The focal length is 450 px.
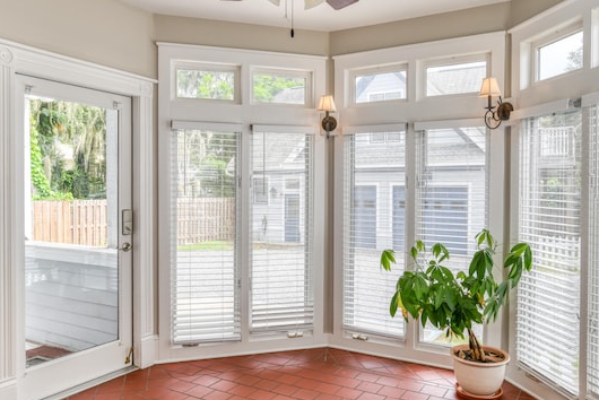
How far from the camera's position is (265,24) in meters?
3.92

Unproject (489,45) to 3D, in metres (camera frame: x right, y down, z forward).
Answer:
(1.47, -1.19, 3.38)

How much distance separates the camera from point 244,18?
12.4 feet

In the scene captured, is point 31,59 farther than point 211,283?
No

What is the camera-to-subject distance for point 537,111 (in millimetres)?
2975

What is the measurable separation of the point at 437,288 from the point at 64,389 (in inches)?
107

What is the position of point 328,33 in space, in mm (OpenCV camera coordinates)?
(265, -1527, 4068)

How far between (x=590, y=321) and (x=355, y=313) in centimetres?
189

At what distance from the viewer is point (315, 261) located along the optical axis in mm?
4090

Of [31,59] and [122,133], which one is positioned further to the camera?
[122,133]

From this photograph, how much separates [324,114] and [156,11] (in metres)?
1.63

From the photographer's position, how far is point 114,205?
11.9 feet

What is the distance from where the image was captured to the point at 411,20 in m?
3.70

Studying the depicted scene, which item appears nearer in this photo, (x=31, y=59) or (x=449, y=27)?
(x=31, y=59)

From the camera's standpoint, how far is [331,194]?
162 inches

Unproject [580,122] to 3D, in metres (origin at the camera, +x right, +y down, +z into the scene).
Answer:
(1.76, -0.49, 2.72)

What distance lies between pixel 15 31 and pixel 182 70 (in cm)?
127

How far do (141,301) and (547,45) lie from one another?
3650 mm

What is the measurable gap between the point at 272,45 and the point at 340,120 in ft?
2.92

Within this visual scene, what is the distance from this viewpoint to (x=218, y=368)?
366cm

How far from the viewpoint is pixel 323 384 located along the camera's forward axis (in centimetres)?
333
